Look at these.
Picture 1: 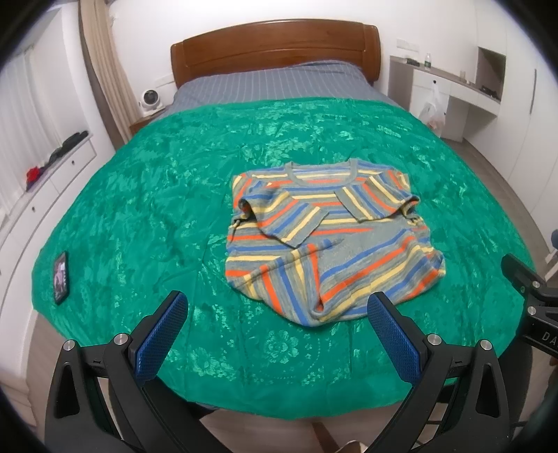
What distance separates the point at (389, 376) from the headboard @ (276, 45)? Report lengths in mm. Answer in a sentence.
The estimated distance from the headboard @ (276, 45) to the point at (389, 376) is 2023 mm.

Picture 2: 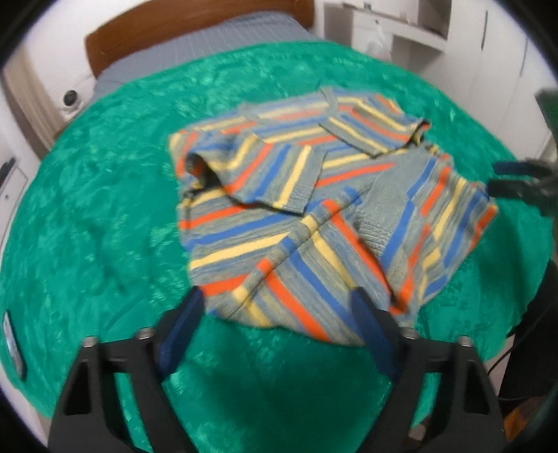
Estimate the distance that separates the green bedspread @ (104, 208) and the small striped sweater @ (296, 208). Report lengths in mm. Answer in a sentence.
A string stretched from the green bedspread @ (104, 208) to the small striped sweater @ (296, 208) would measure 259 mm.

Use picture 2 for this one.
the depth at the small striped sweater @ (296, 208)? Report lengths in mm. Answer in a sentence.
The small striped sweater @ (296, 208) lies at roughly 205 mm from the camera.

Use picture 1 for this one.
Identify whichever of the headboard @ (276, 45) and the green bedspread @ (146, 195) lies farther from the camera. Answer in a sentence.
Between the headboard @ (276, 45) and the green bedspread @ (146, 195), the one lying at greater depth is the headboard.

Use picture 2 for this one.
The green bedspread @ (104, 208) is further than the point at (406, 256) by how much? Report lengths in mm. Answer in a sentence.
Measured from the camera, the green bedspread @ (104, 208) sits behind the point at (406, 256) by 89 mm.

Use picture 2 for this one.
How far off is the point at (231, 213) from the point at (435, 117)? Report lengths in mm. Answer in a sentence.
The estimated distance from the point at (231, 213) to the point at (435, 117) is 477 mm.

